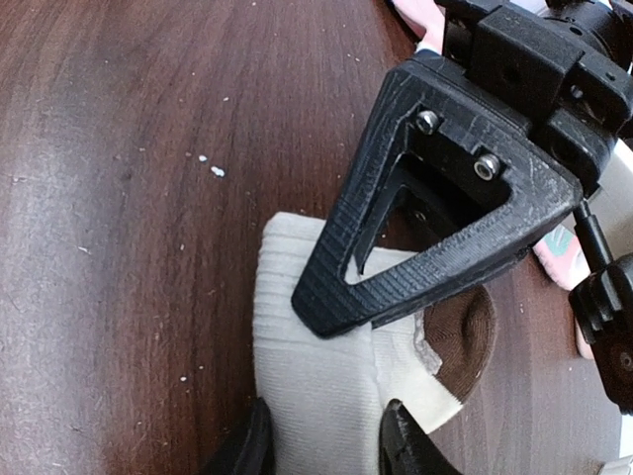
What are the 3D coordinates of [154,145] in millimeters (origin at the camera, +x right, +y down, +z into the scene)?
(-56, -30, 101)

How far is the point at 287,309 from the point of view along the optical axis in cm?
9.0

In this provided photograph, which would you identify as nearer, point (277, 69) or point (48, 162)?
point (48, 162)

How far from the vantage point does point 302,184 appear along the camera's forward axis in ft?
0.417

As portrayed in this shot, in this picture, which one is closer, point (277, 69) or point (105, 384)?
point (105, 384)

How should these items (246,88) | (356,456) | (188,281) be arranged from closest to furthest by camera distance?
(356,456), (188,281), (246,88)

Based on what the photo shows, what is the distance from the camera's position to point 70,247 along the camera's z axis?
3.11 inches

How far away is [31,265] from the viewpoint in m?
0.071

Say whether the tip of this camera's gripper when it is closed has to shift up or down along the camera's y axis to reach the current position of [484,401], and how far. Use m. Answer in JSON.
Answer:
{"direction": "down", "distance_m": 0.034}

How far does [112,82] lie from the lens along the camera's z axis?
97 mm

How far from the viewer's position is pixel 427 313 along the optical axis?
123mm

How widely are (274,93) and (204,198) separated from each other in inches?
2.28

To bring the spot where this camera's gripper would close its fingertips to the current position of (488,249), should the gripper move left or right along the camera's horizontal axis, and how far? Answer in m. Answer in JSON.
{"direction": "right", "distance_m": 0.039}

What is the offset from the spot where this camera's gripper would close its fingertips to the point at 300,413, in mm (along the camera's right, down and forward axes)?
(-7, -8, -13)

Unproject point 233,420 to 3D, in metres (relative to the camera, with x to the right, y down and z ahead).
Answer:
(-0.027, 0.057, 0.090)

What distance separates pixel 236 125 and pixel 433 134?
0.237 ft

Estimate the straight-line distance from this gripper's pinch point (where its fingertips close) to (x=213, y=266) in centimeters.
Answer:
5.8

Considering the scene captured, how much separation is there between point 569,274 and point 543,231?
0.651 ft

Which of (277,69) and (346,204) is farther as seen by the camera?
(277,69)

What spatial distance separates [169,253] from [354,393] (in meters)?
0.067

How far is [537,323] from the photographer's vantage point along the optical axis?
0.655 ft

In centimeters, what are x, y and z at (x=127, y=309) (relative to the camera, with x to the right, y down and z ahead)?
(-5.6, 2.1, 8.4)

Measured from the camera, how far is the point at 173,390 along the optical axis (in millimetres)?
84

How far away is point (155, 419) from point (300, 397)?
0.044 m

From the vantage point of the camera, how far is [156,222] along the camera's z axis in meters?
0.095

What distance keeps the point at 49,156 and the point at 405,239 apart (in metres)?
0.143

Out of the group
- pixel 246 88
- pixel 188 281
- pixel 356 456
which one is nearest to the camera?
pixel 356 456
